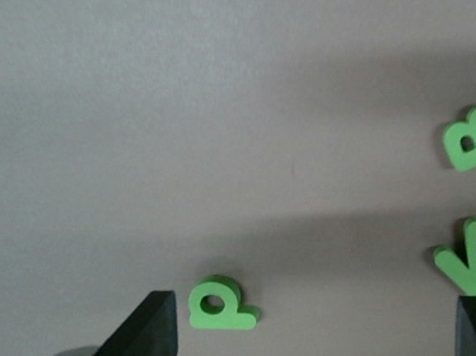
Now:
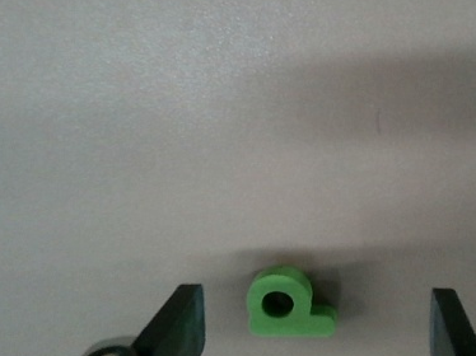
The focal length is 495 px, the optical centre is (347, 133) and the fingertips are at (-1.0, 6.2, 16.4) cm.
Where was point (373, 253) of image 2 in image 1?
[288, 267]
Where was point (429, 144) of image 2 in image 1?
[332, 186]
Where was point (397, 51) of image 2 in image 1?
[309, 116]
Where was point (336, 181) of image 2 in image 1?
[260, 211]
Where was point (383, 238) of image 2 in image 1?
[296, 255]
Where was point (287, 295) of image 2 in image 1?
[220, 297]
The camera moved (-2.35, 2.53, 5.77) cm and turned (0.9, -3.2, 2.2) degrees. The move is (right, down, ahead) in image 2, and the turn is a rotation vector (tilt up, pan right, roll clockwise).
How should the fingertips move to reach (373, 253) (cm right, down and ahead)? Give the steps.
Same point in image 1: (288, 267)
Lens distortion: small
With the camera's turn undone = (288, 267) rotated by (-0.9, 3.2, -2.2) degrees = (321, 276)
Parallax in x = 321 - 373 = -52 px
Pixels from centre = 321 - 347 = -26 px
Depth = (focal length * move right - pixels from centre * move ahead) / parallax = (495 * (-2.35) - (-26) * 5.77) / (-52) = (-1163.25 - (-150.02)) / (-52) = -1013.23 / (-52) = 19.5 cm
Right of the camera = (x - centre x) * depth / focal length = (373 - 347) * 19.5 / 495 = 1.0 cm
Down from the camera = (y - centre y) * depth / focal length = (253 - 133) * 19.5 / 495 = 4.7 cm
Offset = (right, down, depth) - fingertips = (1.0, 4.7, 19.5) - (-1.0, 6.2, 16.4) = (2.0, -1.5, 3.1) cm
Between the fingers? no
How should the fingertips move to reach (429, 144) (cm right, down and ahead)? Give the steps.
Same point in image 1: (332, 186)
Lens distortion: small
With the camera's turn undone = (332, 186) rotated by (-0.9, 3.2, -2.2) degrees = (362, 194)
Parallax in x = 362 - 429 = -67 px
Pixels from centre = 362 - 347 = 15 px
Depth = (focal length * move right - pixels from centre * move ahead) / parallax = (495 * (-2.35) - 15 * 5.77) / (-67) = (-1163.25 - 86.55) / (-67) = -1249.8 / (-67) = 18.7 cm
Right of the camera = (x - centre x) * depth / focal length = (429 - 347) * 18.7 / 495 = 3.1 cm
Down from the camera = (y - centre y) * depth / focal length = (144 - 133) * 18.7 / 495 = 0.4 cm
Offset = (right, down, depth) - fingertips = (3.1, 0.4, 18.7) - (-1.0, 6.2, 16.4) = (4.1, -5.8, 2.3) cm
Between the fingers? no
